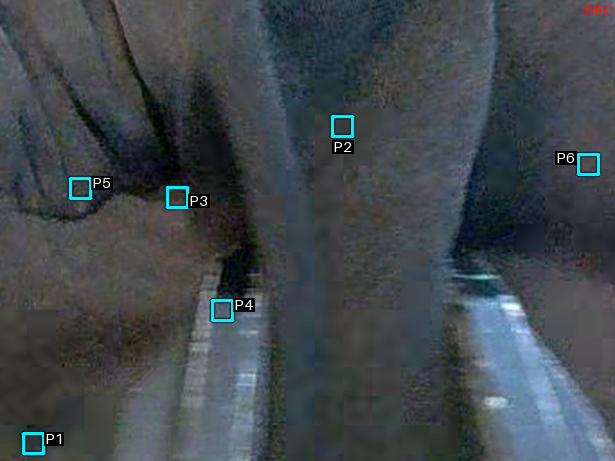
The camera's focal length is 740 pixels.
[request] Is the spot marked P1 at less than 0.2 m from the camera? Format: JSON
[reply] {"estimate": true}
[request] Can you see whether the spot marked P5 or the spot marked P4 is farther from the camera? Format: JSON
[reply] {"estimate": "spot marked P5"}
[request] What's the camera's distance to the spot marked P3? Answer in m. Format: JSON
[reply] {"estimate_m": 0.115}
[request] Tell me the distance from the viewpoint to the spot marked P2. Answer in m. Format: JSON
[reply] {"estimate_m": 0.093}
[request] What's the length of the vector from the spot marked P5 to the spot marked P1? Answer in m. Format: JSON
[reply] {"estimate_m": 0.038}
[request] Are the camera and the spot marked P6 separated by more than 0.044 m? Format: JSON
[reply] {"estimate": true}
